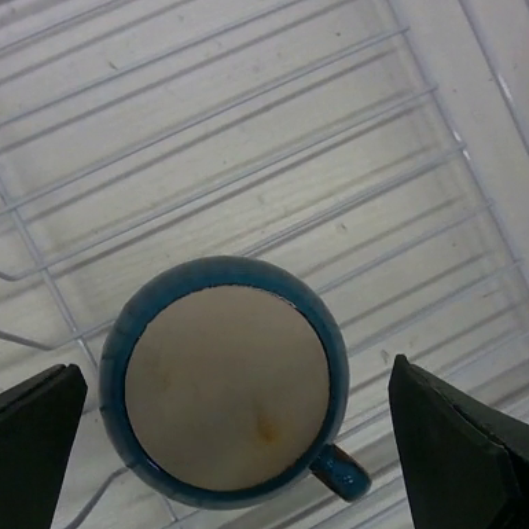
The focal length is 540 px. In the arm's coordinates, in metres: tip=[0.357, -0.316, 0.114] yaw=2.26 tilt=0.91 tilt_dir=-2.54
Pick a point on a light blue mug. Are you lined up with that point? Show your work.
Light blue mug: at (226, 378)
Going straight down, the gripper lands at: (228, 402)
Offset right in the image ≈ -0.001 m
Offset up in the image ≈ 0.007 m
Image right, in the arm's axes = (cos(yaw), sin(yaw)) = (cos(2.26), sin(2.26)) = (-0.636, 0.772)
Image up, in the arm's axes = (-sin(yaw), cos(yaw)) = (-0.772, -0.636)
Move = offset right * image right + offset up * image up = -0.001 * (-0.636, 0.772) + 0.007 * (-0.772, -0.636) = (-0.005, -0.005) m
Goal = tip + move = (0.357, -0.316) + (-0.005, -0.005) = (0.352, -0.321) m
Length of the move = sqrt((-0.005)^2 + (-0.005)^2) = 0.007 m
Lined up (within 0.02 m)? 0.007 < 0.02, so yes
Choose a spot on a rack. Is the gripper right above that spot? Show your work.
Rack: at (79, 140)
Going straight down, the gripper lands at: (228, 402)
Offset right in the image ≈ -0.062 m
Offset up in the image ≈ 0.110 m
Image right, in the arm's axes = (cos(yaw), sin(yaw)) = (cos(2.26), sin(2.26)) = (-0.636, 0.772)
Image up, in the arm's axes = (-sin(yaw), cos(yaw)) = (-0.772, -0.636)
Move = offset right * image right + offset up * image up = -0.062 * (-0.636, 0.772) + 0.110 * (-0.772, -0.636) = (-0.045, -0.118) m
Goal = tip + move = (0.357, -0.316) + (-0.045, -0.118) = (0.312, -0.434) m
Length of the move = sqrt((-0.045)^2 + (-0.118)^2) = 0.126 m
Lined up (within 0.02 m)? 0.126 >= 0.02, so no
